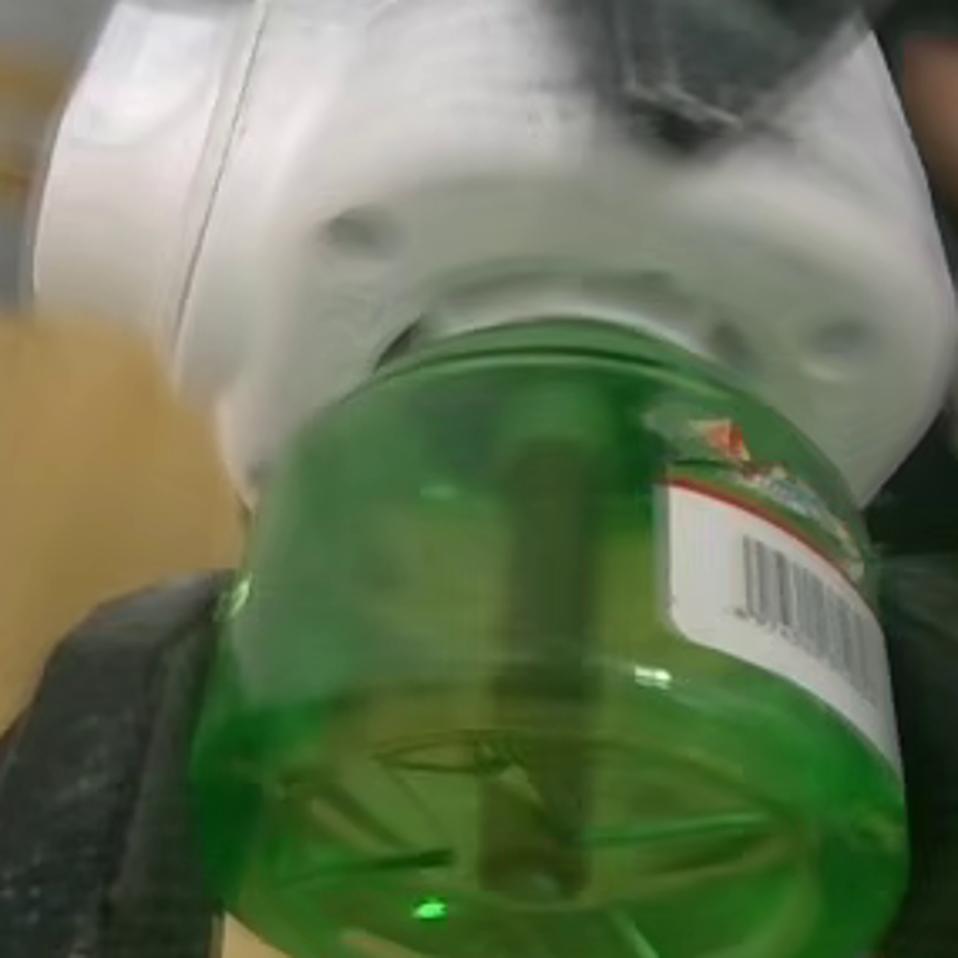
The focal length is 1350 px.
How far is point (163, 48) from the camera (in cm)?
10.7
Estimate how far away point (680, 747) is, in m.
0.067
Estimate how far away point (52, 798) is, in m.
0.069
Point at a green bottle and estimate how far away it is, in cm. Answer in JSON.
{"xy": [529, 673], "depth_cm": 6.7}
